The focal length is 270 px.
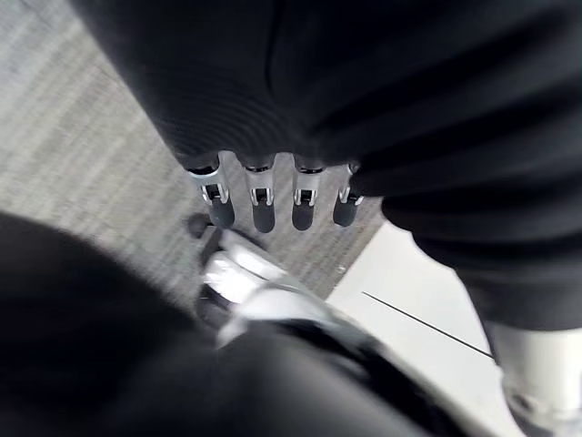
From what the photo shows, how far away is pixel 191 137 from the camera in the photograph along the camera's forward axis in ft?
0.28

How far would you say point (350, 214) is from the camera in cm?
18.8

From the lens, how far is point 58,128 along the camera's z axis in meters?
0.47

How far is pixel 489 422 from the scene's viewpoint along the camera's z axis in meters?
0.32

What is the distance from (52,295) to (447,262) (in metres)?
0.11

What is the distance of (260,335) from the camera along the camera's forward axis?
0.279 ft

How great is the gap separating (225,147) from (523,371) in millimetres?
118

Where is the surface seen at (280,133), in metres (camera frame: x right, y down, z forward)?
(-0.006, -0.027, 0.080)

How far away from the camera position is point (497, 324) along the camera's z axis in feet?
0.26

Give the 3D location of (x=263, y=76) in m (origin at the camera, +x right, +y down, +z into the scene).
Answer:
(-0.008, -0.034, 0.063)

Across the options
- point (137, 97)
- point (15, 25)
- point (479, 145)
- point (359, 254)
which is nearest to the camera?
point (479, 145)

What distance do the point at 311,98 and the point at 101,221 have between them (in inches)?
23.06

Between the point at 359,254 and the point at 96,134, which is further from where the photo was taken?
the point at 359,254

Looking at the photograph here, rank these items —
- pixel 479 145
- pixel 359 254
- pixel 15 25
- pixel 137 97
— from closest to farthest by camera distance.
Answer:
pixel 479 145, pixel 137 97, pixel 15 25, pixel 359 254

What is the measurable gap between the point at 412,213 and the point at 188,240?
1.811 ft

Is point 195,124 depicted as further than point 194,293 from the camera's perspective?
No

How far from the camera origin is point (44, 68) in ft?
1.47

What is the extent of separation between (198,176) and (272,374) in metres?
0.09

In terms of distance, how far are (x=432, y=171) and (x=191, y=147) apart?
0.07 m

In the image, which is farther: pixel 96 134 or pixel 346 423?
pixel 96 134

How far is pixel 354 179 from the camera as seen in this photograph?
0.259ft

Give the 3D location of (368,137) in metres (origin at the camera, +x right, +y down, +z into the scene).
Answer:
(0.016, -0.021, 0.065)

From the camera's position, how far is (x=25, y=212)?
48.0 centimetres
